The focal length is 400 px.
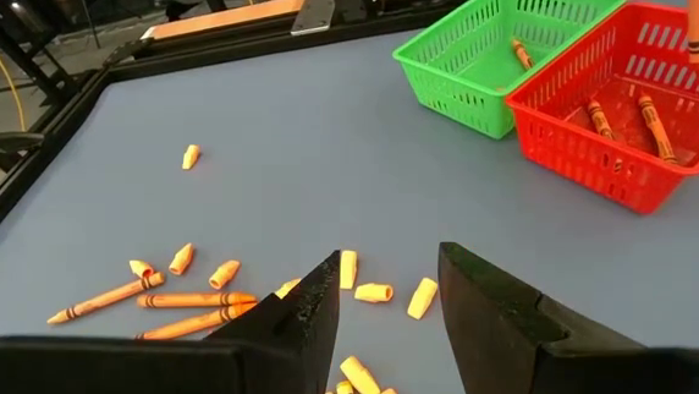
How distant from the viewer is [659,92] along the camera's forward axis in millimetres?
310

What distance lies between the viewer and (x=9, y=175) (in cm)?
42.9

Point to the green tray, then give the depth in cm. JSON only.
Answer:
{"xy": [505, 42], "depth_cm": 39.6}

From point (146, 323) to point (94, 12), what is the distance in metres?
4.04

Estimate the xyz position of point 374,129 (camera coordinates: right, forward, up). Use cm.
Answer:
(2.3, 36.2, 6.2)

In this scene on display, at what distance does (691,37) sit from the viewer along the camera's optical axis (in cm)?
20.6

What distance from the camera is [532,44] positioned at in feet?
1.25

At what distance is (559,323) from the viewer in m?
0.06

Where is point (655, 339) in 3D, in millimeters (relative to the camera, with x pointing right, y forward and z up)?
(156, 203, -73)

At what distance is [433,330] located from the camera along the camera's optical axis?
23.2cm

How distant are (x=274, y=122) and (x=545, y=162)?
9.98 inches

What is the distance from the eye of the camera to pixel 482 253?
0.842 ft

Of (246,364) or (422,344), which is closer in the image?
(246,364)

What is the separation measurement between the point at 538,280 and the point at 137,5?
158.95 inches

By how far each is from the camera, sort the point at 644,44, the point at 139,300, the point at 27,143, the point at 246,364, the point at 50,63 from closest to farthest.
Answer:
the point at 246,364, the point at 139,300, the point at 644,44, the point at 27,143, the point at 50,63

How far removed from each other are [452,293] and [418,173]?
0.749 feet

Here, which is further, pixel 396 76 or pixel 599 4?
pixel 396 76

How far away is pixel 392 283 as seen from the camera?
0.26 meters
